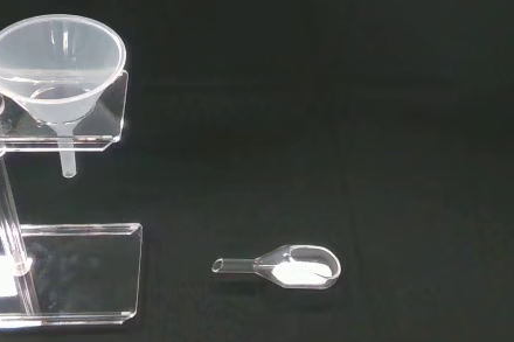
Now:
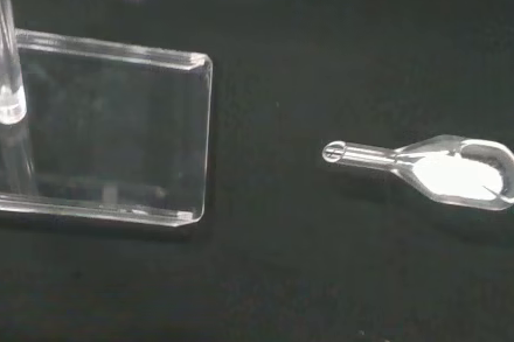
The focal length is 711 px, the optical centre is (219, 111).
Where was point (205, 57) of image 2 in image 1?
[138, 225]
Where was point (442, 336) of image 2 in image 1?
out of view
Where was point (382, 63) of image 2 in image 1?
[252, 215]
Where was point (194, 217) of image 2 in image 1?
[130, 314]
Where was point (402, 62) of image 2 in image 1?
[265, 212]
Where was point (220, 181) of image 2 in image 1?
[148, 293]
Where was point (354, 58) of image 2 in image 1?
[234, 214]
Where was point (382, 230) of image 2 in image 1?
[253, 309]
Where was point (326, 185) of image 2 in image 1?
[216, 287]
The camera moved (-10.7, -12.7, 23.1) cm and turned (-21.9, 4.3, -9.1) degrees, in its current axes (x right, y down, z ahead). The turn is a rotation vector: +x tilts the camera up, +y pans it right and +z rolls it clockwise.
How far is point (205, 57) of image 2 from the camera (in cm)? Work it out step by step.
Same point in image 1: (138, 225)
Lens distortion: small
Without the rotation = (138, 225) rotated by (21.9, -4.3, 9.1) degrees = (86, -69)
Disparity in y = -69 - 57 = -126 px
Pixels from centre = -69 - 111 = -180 px
Depth = (focal length * move down - pixels from centre * move ahead) / disparity = (711 * (-12.7) - (-180) * 23.1) / (-126) = (-9029.7 - (-4158)) / (-126) = -4871.7 / (-126) = 38.7 cm
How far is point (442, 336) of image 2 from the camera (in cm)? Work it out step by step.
Same point in image 1: out of view, so can't triangulate
Depth by eye: about 34.2 cm
